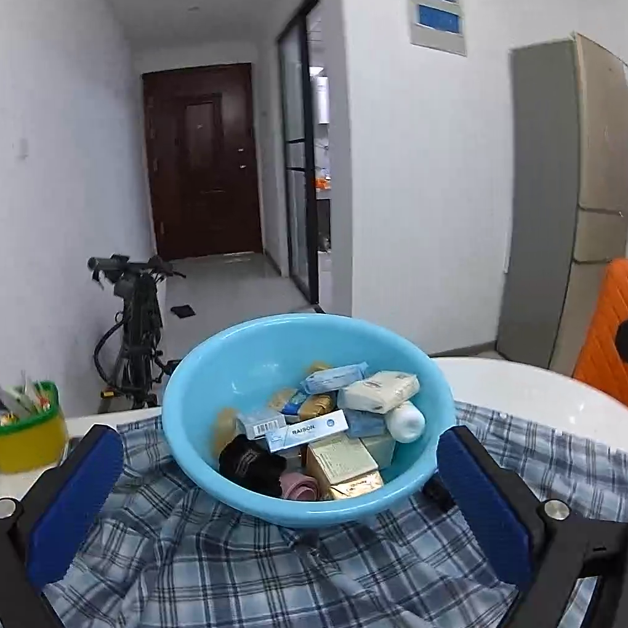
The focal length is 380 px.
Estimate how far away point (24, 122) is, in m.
0.986
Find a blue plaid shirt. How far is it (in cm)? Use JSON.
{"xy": [251, 592], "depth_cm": 29.0}
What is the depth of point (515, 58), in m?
1.310
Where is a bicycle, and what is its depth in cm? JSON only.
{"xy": [134, 327], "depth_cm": 110.6}
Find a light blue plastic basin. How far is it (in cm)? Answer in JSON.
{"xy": [183, 395], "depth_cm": 38.8}
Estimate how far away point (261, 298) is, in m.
3.021
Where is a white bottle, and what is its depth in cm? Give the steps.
Position in the image: (406, 421)
Edges: (389, 434), (422, 413)
Span in the image = √((422 − 389)² + (434 − 413)²) = 39 px
Real span ≈ 4.0 cm
Depth = focal length × real span / span in the image = 380 × 4.0 / 39 = 39.0 cm
